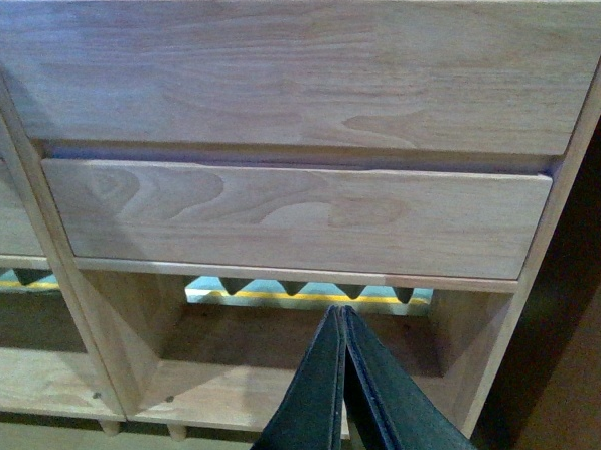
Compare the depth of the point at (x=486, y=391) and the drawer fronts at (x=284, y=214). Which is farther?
point at (x=486, y=391)
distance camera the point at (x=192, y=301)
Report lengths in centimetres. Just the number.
95.1
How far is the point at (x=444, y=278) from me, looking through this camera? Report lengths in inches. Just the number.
18.4
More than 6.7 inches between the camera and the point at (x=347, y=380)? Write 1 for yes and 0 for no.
0
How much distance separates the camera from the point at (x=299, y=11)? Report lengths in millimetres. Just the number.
332
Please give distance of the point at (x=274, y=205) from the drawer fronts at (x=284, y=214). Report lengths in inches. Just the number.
0.6
